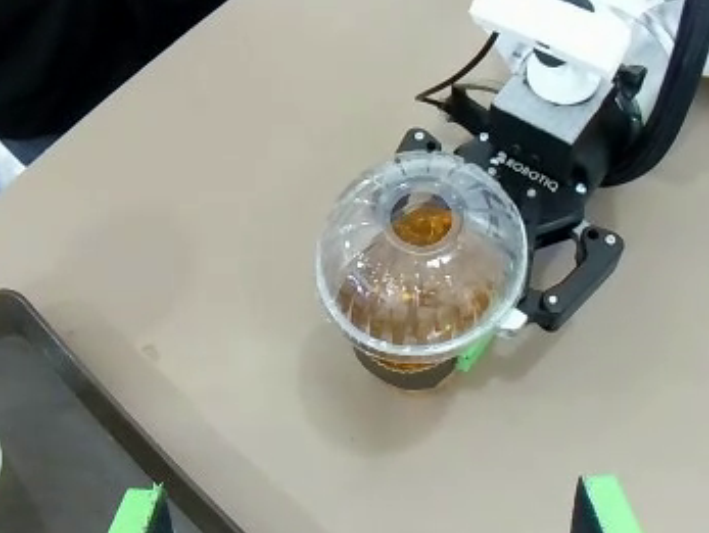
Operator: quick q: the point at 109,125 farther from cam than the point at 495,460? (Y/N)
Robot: Y
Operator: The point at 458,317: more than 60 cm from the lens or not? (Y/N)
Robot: N
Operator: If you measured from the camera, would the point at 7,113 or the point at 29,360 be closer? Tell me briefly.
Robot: The point at 29,360, I think.
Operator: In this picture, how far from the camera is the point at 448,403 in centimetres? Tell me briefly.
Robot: Close to 44.1 cm.
